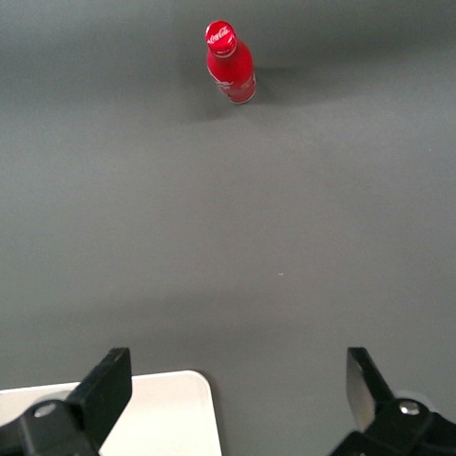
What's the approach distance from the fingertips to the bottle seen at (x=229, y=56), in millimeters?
roughly 235 mm
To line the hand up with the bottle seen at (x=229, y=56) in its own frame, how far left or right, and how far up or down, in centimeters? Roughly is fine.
left by 2 cm, up by 20 cm
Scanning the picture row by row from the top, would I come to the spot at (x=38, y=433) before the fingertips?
no
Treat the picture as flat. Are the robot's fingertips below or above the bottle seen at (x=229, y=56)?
below
